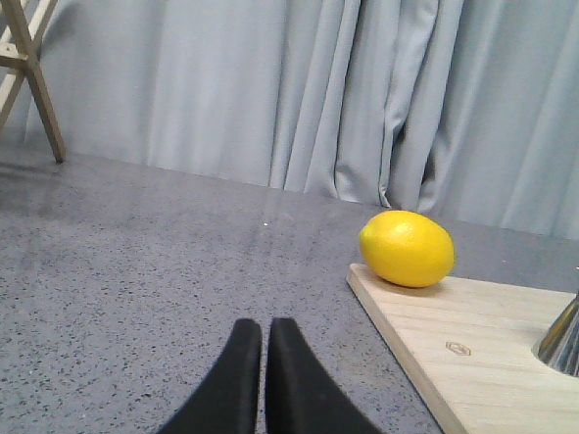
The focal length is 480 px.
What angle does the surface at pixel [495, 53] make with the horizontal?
89°.
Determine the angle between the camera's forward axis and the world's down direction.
74°.
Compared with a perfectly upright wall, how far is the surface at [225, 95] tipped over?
1°.
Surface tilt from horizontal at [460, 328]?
2°.
